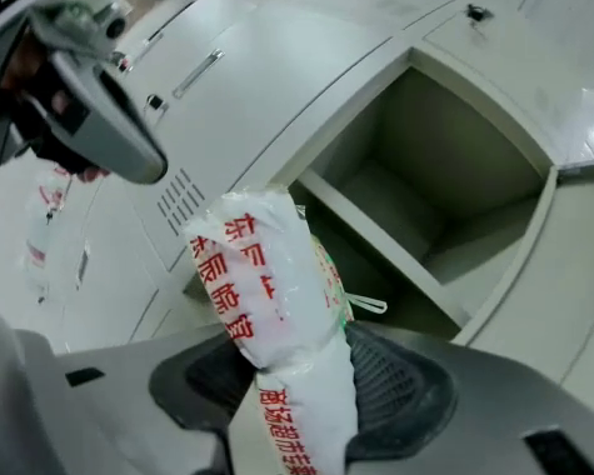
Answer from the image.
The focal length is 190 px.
further back: the packet seen at column 258, row 273 or point column 215, row 169 = point column 215, row 169
point column 195, row 201 → the packet seen at column 258, row 273 length (cm) = 17.0
point column 153, row 264 range from camera (cm) = 21.7
closer to viewer point column 200, row 365 vs point column 228, row 101 = point column 200, row 365
depth of point column 165, row 205 (cm) = 21.6
point column 317, row 333 distance to camera (cm) = 8.4
point column 195, row 201 depth (from camera) (cm) = 20.2
Distance (point column 317, row 333, point column 165, row 205) (cm) = 23.7
